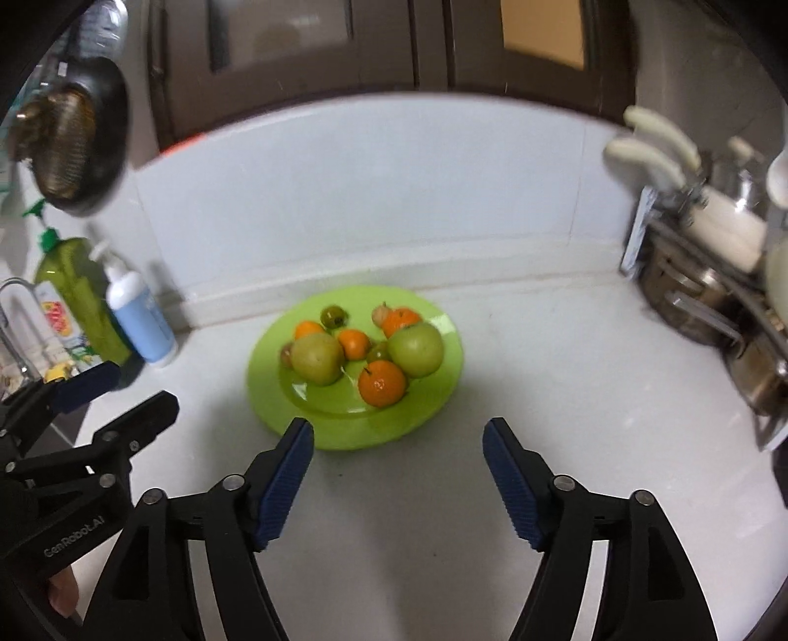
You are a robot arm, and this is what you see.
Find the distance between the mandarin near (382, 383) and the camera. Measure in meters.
approximately 0.247 m
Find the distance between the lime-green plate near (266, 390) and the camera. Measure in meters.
approximately 0.272 m
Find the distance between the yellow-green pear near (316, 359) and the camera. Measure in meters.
approximately 0.264 m
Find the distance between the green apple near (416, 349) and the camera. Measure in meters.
approximately 0.259 m
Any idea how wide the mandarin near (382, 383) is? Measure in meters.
approximately 0.040 m
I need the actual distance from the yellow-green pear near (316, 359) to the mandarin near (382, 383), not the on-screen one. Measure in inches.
approximately 2.5 in
